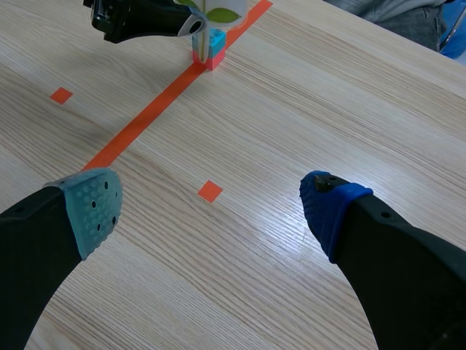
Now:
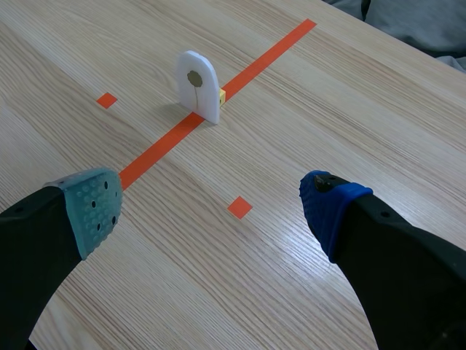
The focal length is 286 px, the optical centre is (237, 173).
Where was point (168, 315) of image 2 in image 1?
[146, 306]
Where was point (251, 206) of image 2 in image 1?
[221, 189]
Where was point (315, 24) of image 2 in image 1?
[271, 3]
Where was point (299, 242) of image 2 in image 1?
[272, 219]
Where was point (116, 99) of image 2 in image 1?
[71, 94]
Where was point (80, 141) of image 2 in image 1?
[36, 140]
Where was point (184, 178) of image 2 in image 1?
[151, 167]
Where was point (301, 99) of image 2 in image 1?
[263, 79]
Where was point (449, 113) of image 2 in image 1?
[406, 82]
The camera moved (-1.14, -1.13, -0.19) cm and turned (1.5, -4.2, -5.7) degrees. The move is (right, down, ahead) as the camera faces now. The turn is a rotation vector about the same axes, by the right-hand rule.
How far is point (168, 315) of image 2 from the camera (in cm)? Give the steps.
Match in image 1: (146, 306)
Lens distortion: small
With the camera's turn undone = (146, 306) rotated by (-1.5, 4.2, 5.7) degrees = (155, 304)
Parallax in x = 155 - 168 = -13 px
Pixels from centre = 155 - 237 = -82 px
Depth = (focal length · move right - pixels from centre · move ahead) / parallax = (286 · (-1.14) - (-82) · (-0.19)) / (-13) = (-326.04 - 15.58) / (-13) = -341.62 / (-13) = 26.3 cm
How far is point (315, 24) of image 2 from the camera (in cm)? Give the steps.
Match in image 1: (271, 3)
Lens distortion: small
With the camera's turn undone = (271, 3) rotated by (-1.5, 4.2, 5.7) degrees = (308, 16)
Parallax in y = 16 - 24 = -8 px, too small to triangulate
Estimated depth ≈ 47.1 cm
